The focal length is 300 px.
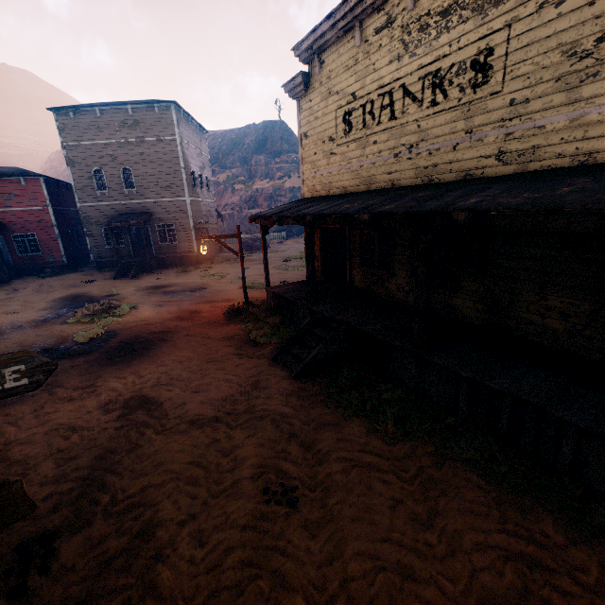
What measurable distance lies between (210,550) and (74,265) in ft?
91.7

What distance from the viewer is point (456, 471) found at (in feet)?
14.8

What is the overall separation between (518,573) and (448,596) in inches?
33.5

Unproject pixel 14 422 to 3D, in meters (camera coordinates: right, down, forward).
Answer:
(-5.96, 2.48, 6.27)

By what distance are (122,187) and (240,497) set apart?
2402 cm

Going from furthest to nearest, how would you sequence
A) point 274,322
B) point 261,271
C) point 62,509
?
point 261,271 > point 274,322 > point 62,509

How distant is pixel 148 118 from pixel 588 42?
77.0 ft

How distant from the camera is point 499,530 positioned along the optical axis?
369cm

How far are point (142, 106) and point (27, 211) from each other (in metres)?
11.0

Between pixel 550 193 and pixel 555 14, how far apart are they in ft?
11.0

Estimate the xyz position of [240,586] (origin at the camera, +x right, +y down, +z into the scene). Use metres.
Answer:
(-0.67, 3.09, 3.29)

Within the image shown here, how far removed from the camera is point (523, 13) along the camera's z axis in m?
5.11

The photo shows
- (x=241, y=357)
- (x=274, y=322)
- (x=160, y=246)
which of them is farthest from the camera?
(x=160, y=246)

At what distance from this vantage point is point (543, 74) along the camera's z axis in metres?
5.05

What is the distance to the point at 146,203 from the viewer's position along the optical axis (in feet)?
72.9

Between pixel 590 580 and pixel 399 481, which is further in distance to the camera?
pixel 399 481

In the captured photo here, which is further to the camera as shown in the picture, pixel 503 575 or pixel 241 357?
pixel 241 357

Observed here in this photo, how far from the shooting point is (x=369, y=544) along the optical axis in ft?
11.8

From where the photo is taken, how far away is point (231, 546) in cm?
369

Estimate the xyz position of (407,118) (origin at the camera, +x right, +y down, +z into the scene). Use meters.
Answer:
(2.55, -4.46, 7.33)

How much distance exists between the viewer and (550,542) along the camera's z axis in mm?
3527

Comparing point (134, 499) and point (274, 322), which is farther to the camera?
point (274, 322)

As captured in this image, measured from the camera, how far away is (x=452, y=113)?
6426 mm
